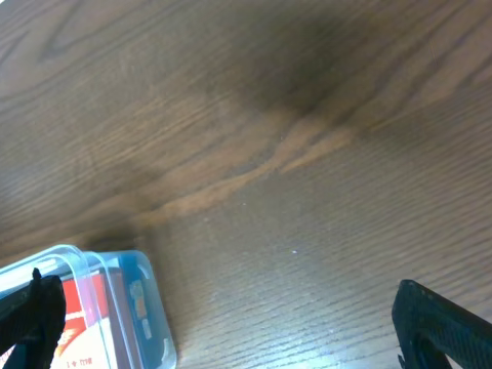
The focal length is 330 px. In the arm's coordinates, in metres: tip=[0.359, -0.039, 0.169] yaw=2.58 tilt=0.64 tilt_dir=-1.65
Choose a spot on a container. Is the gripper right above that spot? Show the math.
Container: at (116, 336)
Where the gripper would land: (304, 255)
Gap right in the picture ≈ -0.133 m
Gap up in the picture ≈ -0.060 m
Picture right, in the arm's axes = (cos(yaw), sin(yaw)) = (cos(2.58), sin(2.58)) = (-0.846, 0.533)
Picture up, in the arm's axes = (-sin(yaw), cos(yaw)) = (-0.533, -0.846)
Move = gap right · picture right + gap up · picture up = -0.133 · (-0.846, 0.533) + (-0.060) · (-0.533, -0.846) = (0.144, -0.020) m
Goal = tip + move = (0.359, -0.039) + (0.144, -0.020) = (0.503, -0.059) m
Distance to move = √(0.144² + (-0.020)²) = 0.145 m
Lined up (within 0.02 m)? 0.145 ≥ 0.02, so no
